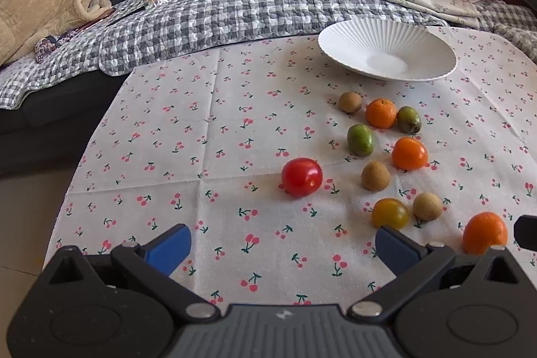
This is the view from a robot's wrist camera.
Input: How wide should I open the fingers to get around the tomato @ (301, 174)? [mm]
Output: ~37 millimeters
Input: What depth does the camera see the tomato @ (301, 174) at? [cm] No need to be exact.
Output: ~25 centimeters
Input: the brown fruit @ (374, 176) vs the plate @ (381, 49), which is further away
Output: The plate
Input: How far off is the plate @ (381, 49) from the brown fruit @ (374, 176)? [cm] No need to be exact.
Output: ~28 centimeters
